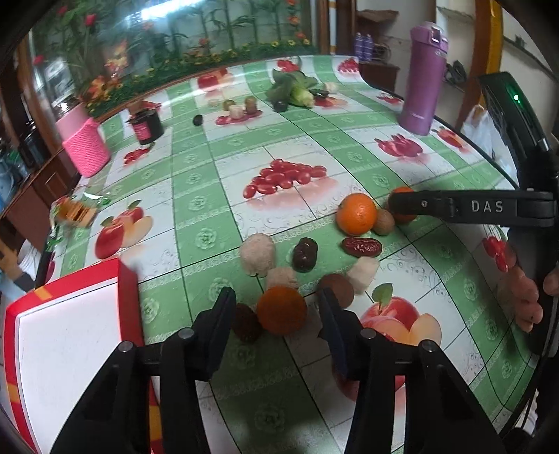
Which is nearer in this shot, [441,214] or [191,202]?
[441,214]

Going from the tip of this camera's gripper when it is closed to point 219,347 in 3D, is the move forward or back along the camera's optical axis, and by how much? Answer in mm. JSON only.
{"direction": "back", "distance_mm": 52}

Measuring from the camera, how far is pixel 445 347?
0.109 metres

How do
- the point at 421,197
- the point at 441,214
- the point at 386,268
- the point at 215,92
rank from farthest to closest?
the point at 215,92, the point at 386,268, the point at 421,197, the point at 441,214

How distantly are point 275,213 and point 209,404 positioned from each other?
166mm

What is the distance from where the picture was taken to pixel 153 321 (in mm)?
141

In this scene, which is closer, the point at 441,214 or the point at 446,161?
the point at 441,214

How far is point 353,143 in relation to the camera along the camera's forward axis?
0.266 metres

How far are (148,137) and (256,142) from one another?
0.222 meters

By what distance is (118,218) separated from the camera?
8.35 inches

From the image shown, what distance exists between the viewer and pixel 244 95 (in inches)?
16.56

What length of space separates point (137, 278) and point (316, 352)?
161 mm

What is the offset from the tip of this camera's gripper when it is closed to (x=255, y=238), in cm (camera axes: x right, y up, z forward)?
(-1.5, 3.3, 2.6)

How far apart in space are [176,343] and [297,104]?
0.415 meters

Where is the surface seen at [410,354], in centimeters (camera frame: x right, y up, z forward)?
(5.4, -4.8, 6.5)

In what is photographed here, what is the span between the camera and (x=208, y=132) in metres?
0.314

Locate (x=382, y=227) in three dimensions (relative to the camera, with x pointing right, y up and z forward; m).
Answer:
(0.086, 0.007, 0.162)

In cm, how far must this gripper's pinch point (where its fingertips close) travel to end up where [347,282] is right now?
4.6

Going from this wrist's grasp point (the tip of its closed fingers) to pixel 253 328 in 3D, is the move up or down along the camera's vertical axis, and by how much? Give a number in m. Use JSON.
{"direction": "down", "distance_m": 0.023}

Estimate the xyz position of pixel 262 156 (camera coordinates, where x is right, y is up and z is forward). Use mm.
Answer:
(-19, 98, 252)

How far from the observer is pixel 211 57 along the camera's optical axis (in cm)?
84.6

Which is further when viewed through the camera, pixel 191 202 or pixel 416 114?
pixel 416 114

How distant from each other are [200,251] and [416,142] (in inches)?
13.92

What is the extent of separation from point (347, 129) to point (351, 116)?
2.38 inches

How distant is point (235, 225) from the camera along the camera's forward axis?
190 mm

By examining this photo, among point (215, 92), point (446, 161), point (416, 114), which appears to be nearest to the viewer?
point (446, 161)

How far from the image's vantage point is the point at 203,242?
182mm
